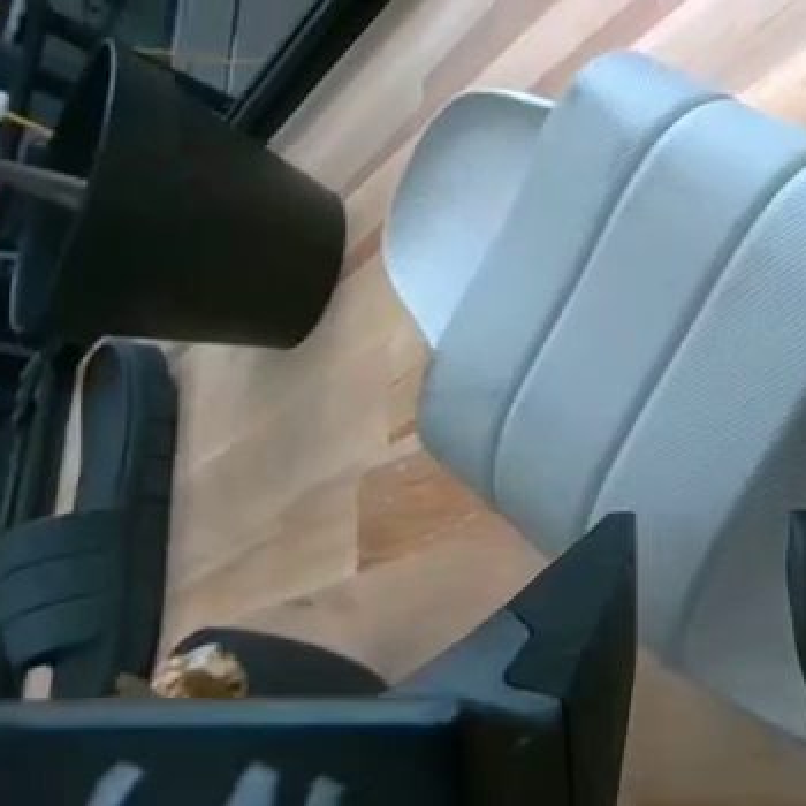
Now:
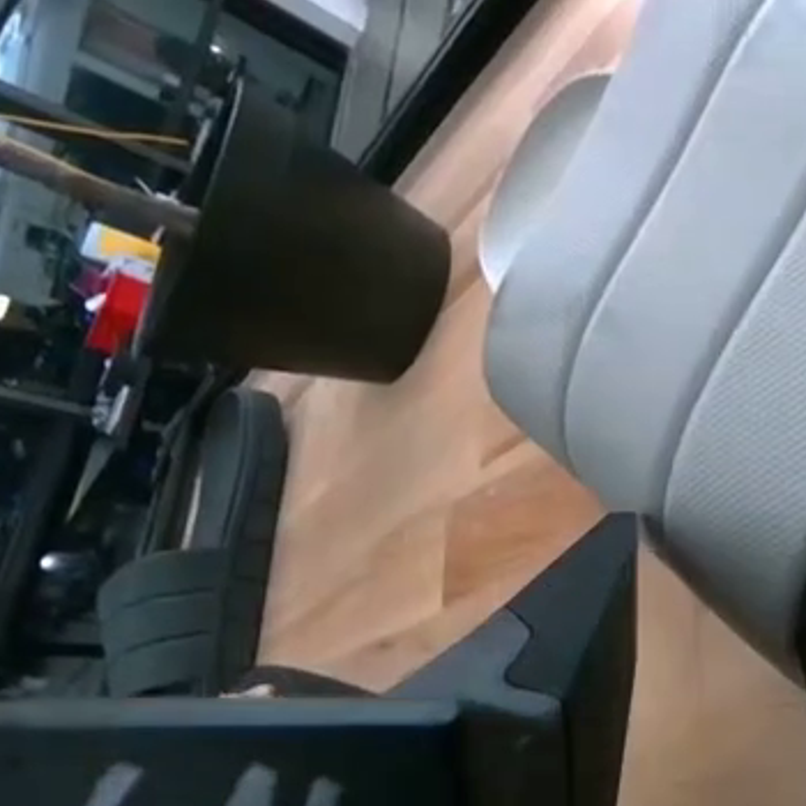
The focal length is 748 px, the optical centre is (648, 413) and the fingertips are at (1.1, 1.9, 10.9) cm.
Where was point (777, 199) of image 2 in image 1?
[661, 330]
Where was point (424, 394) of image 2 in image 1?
[327, 365]
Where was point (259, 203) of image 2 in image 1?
[151, 180]
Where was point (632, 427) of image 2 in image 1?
[552, 494]
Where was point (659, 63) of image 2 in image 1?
[564, 174]
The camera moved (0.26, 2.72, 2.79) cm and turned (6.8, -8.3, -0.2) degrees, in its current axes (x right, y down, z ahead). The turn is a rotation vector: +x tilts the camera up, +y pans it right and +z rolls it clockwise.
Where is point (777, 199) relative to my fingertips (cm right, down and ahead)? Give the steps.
Same point in image 1: (661, 330)
Lens distortion: small
With the camera's turn undone = (661, 330) rotated by (-6.8, 8.3, 0.2) degrees = (770, 419)
Shift in y = 419 - 199 = 220 px
Pixels from centre = 419 - 413 = 6 px
Depth = (focal length · move down - pixels from centre · move ahead) / shift = (748 · 2.72 - 6 · 2.79) / 220 = (2034.56 - 16.74) / 220 = 2017.82 / 220 = 9.2 cm
Right of the camera = (x - centre x) · depth / focal length = (777 - 648) · 9.2 / 748 = 1.6 cm
Down from the camera = (y - centre y) · depth / focal length = (199 - 413) · 9.2 / 748 = -2.6 cm
From the fingertips = (right, down, depth) - fingertips = (1.6, -2.6, 9.2) - (1.1, 1.9, 10.9) = (0.5, -4.5, -1.7) cm
Between the fingers? no
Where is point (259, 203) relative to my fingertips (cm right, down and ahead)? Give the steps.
Same point in image 1: (151, 180)
Lens distortion: small
With the camera's turn undone = (151, 180) rotated by (-6.8, 8.3, 0.2) degrees = (306, 287)
Shift in y = 287 - 203 = 84 px
Pixels from centre = 287 - 413 = -126 px
Depth = (focal length · move down - pixels from centre · move ahead) / shift = (748 · 2.72 - (-126) · 2.79) / 84 = (2034.56 - (-351.54)) / 84 = 2386.1 / 84 = 28.4 cm
Right of the camera ≈ -15.0 cm
Down from the camera ≈ -8.0 cm
From the fingertips = (right, down, depth) - fingertips = (-15.0, -8.0, 28.4) - (1.1, 1.9, 10.9) = (-16.1, -9.9, 17.5) cm
Between the fingers? no
